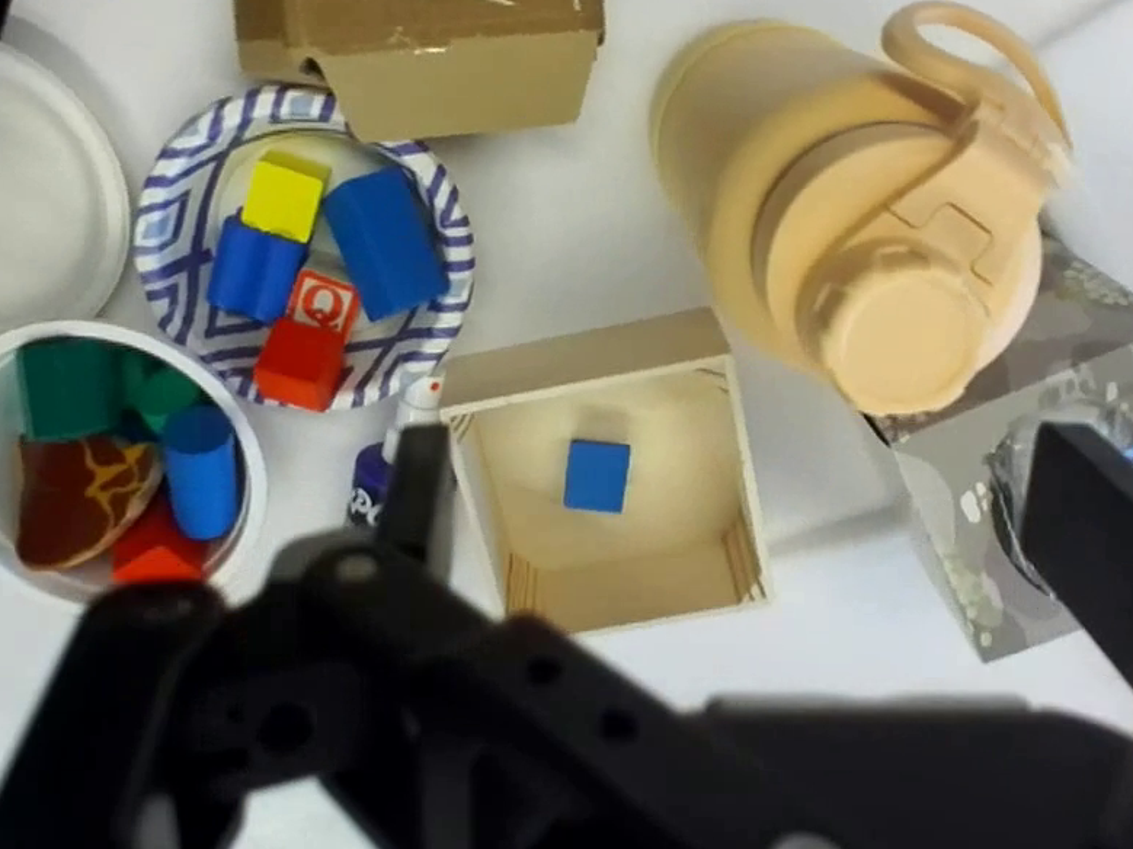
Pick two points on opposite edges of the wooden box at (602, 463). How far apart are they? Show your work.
Real size ≈ 14.0 cm
Edge pixels: (577, 335), (635, 623)
Size in the image = √((635 - 577)² + (623 - 335)²) = 294 px
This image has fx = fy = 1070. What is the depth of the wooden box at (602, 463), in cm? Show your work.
Distance = focal length · real size / size in the image = 1070 · 14.0 / 294 = 51.0 cm
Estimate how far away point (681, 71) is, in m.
0.459
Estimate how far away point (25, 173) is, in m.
0.483
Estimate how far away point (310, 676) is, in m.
0.113
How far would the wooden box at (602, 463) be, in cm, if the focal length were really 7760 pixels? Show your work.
Distance = focal length · real size / size in the image = 7760 · 14.0 / 294 = 369.5 cm
